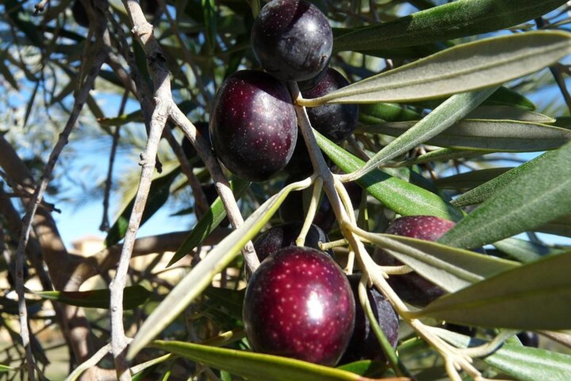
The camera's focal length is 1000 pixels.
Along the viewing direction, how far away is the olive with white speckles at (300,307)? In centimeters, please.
About 17.5 centimeters.

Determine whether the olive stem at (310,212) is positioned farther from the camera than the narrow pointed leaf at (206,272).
Yes

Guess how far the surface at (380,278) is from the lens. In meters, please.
Looks like 0.188 meters.

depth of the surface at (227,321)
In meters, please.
Roughly 0.272 meters from the viewpoint.

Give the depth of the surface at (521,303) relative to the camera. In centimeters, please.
It's roughly 16.3 centimeters from the lens.

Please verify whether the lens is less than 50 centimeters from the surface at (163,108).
Yes

